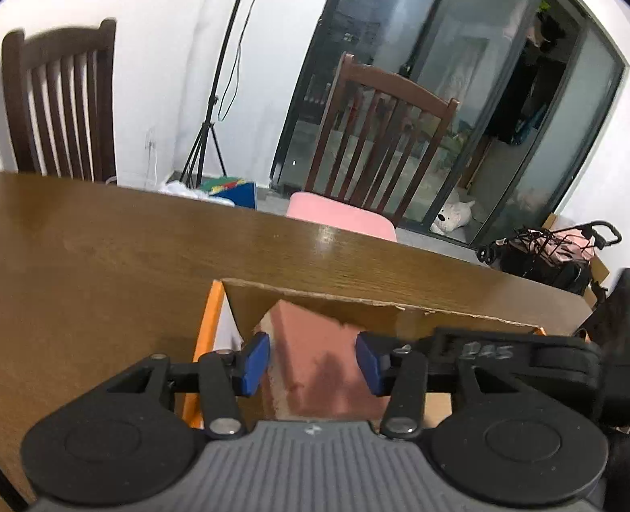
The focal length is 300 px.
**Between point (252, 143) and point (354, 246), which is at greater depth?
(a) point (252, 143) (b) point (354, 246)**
(a)

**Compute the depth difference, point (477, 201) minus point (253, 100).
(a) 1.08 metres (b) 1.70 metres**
(a)

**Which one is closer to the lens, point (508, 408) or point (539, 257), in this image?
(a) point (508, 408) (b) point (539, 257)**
(a)

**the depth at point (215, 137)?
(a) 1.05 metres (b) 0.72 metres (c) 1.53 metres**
(c)

